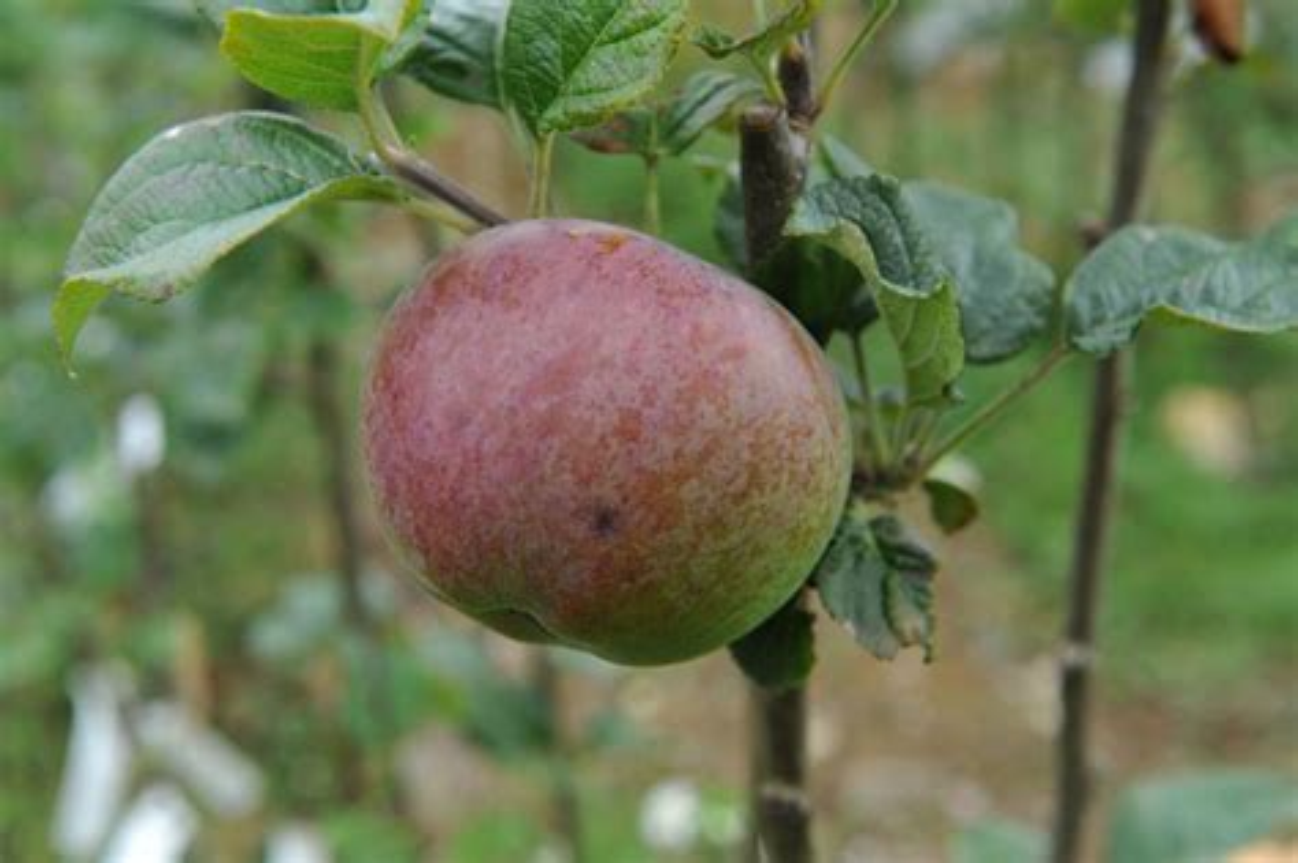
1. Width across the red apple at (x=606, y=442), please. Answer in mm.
73 millimeters
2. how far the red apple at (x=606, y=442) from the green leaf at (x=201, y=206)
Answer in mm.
76 millimeters
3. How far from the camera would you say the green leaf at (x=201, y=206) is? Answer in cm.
39.0 centimeters
